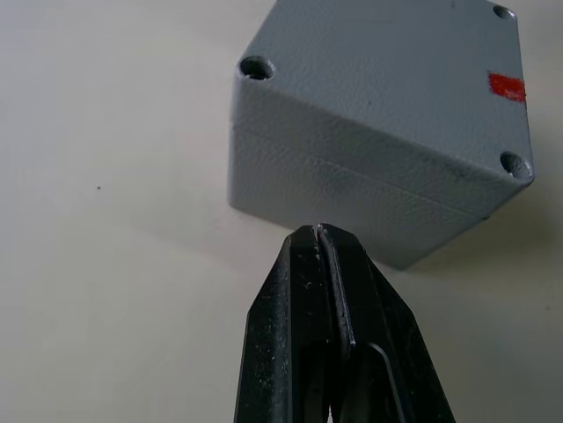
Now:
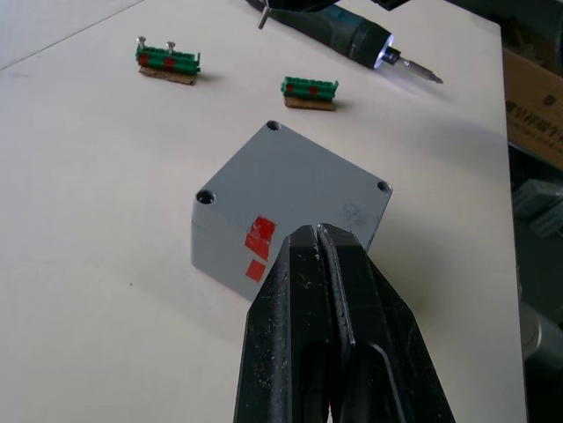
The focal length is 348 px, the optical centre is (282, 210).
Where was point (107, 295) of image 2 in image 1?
[59, 210]
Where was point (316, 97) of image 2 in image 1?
out of view
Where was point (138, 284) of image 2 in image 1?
[105, 195]
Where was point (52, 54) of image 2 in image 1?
out of view
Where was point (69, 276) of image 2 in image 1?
[2, 184]
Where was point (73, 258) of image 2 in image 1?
[10, 160]
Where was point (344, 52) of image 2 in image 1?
out of view
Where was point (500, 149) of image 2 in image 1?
out of view
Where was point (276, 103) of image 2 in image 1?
out of view
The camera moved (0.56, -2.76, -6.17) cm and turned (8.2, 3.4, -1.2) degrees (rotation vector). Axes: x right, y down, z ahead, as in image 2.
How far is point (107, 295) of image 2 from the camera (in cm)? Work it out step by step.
Match in image 1: (59, 210)
Lens distortion: small
With the camera's turn undone = (59, 210) rotated by (-8.2, -3.4, 1.2) degrees = (26, 256)
Shift in x = 26 - 107 = -81 px
Pixels from centre = 26 - 282 = -256 px
Depth = (focal length * move right - pixels from centre * move ahead) / shift = (348 * 0.56 - (-256) * (-6.17)) / (-81) = (194.88 - 1579.52) / (-81) = -1384.64 / (-81) = 17.1 cm
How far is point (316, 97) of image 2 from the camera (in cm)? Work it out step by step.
Match in image 1: out of view, so can't triangulate
Depth: about 30.6 cm
